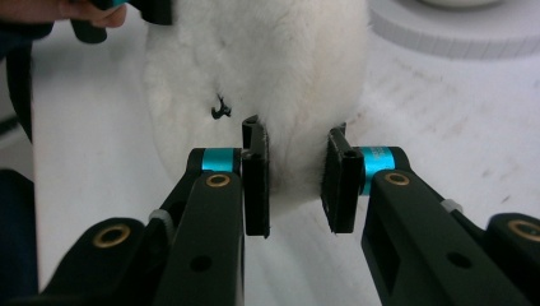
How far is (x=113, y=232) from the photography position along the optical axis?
0.057 m

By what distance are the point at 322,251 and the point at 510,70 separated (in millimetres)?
169

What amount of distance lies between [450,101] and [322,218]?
0.111 m

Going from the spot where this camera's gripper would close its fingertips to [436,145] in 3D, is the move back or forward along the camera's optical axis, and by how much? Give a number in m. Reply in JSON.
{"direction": "forward", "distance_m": 0.043}

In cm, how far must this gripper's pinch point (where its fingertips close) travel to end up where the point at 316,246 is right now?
4.7

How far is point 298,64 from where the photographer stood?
0.302 ft

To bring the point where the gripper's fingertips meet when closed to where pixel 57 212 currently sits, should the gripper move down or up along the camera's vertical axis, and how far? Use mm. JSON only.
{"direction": "down", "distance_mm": 32}

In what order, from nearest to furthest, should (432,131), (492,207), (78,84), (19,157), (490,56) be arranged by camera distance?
(492,207) → (432,131) → (490,56) → (78,84) → (19,157)

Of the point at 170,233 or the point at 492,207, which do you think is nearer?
the point at 170,233

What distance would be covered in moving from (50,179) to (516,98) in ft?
1.007

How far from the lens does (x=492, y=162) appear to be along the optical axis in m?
0.144

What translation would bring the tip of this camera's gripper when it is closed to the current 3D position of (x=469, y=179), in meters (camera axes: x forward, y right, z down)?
(0.029, 0.094, 0.007)

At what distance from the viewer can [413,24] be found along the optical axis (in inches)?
7.85

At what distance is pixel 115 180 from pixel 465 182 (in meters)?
0.207

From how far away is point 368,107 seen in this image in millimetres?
179

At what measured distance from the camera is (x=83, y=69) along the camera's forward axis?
0.263 meters

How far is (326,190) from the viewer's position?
0.326 ft

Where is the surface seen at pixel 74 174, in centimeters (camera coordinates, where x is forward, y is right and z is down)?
(19.1, -13.6, 1.5)

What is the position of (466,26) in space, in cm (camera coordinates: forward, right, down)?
(18.9, 13.6, -8.7)

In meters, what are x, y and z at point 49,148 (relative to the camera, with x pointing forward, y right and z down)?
(0.210, -0.169, -0.003)

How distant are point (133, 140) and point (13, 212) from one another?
0.360ft

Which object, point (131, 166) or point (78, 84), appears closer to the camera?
point (131, 166)

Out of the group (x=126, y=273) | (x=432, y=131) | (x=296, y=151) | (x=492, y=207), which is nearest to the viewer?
(x=126, y=273)

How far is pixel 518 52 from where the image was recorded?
180mm

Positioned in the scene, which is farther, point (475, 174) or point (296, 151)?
point (475, 174)

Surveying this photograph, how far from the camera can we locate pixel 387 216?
2.58 inches

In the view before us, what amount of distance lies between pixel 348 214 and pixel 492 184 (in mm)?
99
